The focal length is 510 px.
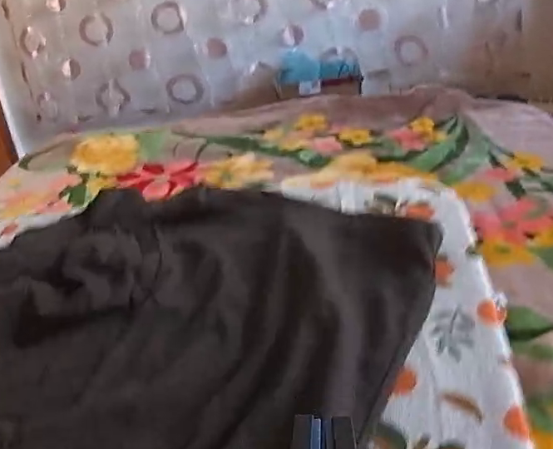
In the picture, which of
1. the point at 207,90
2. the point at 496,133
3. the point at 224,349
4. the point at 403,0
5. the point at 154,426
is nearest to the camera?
the point at 154,426

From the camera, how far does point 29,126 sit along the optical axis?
2.201 meters

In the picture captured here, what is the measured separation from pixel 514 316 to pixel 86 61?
79.22 inches

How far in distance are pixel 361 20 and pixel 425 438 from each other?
197.0cm

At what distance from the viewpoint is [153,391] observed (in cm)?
21.6

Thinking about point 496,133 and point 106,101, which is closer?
point 496,133

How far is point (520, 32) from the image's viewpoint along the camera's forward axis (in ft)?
6.005

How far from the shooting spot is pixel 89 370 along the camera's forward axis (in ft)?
0.760

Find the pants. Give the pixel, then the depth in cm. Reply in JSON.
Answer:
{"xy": [125, 334], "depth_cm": 25.1}

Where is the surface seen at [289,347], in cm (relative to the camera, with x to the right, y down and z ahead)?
(0.6, 5.4, 22.2)

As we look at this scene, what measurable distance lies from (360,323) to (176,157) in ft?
3.454

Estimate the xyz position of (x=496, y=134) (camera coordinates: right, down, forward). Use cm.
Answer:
(50.4, -22.4, 111.4)

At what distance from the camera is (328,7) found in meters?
1.908

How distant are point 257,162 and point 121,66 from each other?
4.096 ft

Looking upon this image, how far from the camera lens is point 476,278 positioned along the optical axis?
10.18 inches

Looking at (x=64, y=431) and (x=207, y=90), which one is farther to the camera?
(x=207, y=90)

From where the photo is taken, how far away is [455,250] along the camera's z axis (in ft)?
0.925

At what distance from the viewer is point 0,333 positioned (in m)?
0.262
